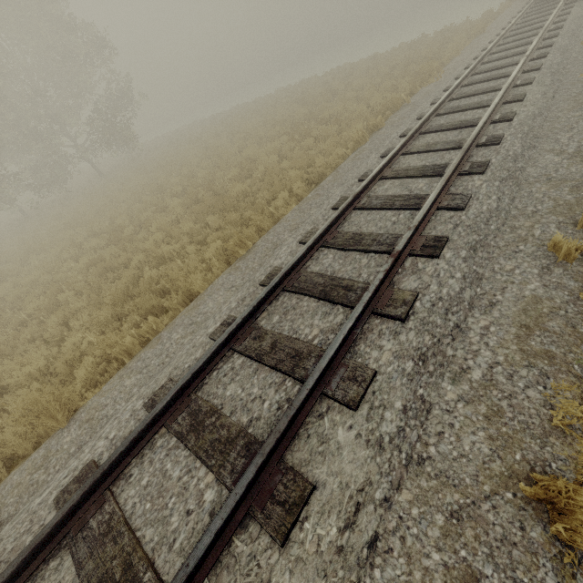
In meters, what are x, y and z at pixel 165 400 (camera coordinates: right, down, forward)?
(-1.52, 1.31, 3.52)

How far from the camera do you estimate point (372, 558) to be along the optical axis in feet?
7.13

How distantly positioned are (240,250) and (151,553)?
200 inches

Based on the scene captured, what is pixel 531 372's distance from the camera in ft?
8.97

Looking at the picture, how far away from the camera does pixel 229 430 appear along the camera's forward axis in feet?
10.3

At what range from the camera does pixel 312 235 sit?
557 cm

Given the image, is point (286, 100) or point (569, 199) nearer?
point (569, 199)

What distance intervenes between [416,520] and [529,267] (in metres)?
3.17

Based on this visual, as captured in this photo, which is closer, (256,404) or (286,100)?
(256,404)

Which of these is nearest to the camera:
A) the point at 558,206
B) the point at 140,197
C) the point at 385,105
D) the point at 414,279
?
the point at 414,279

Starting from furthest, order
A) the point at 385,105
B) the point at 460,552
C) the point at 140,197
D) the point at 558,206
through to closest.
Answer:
the point at 140,197
the point at 385,105
the point at 558,206
the point at 460,552

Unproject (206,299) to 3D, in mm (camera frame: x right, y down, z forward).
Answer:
(-1636, 149, 5598)

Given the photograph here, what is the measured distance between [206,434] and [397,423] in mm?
2003

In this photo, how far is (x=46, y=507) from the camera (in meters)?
3.26

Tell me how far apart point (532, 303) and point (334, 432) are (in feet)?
8.55

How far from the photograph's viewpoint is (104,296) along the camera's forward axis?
24.3ft

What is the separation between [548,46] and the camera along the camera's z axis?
934 centimetres

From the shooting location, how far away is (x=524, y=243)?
3.91m

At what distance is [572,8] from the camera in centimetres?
1213

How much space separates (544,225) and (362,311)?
2927 millimetres

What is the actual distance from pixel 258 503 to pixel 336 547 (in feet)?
2.32

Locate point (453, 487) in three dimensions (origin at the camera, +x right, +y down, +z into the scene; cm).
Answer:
(128, 156, 231)

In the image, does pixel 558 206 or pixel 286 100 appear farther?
pixel 286 100
